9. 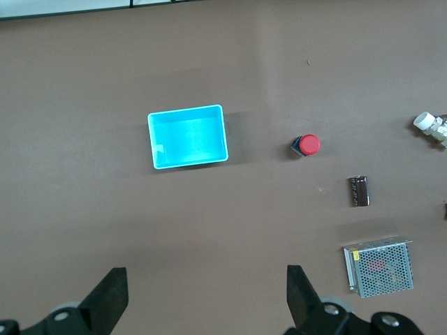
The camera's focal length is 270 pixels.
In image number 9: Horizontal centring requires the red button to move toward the left.
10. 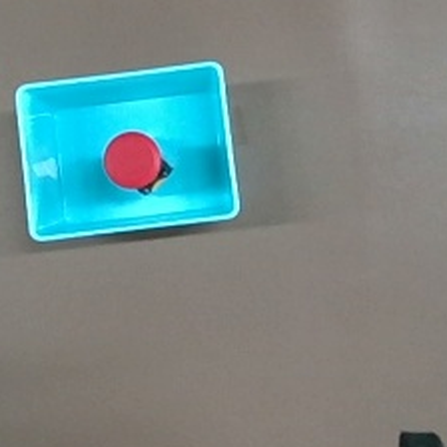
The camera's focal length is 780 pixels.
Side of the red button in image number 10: left.
